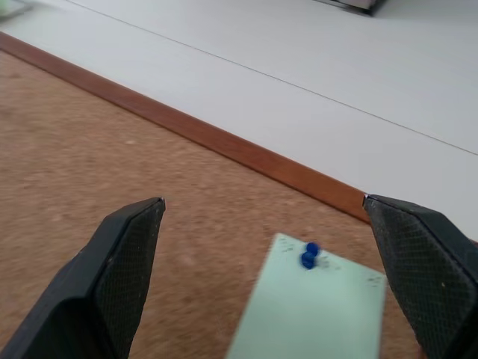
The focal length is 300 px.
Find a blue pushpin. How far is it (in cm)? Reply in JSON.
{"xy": [309, 256], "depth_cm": 12.7}
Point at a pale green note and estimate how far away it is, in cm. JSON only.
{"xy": [318, 313], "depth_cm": 11.7}
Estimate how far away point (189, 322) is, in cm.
11.3
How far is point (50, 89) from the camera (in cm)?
20.9
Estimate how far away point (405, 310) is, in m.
0.078
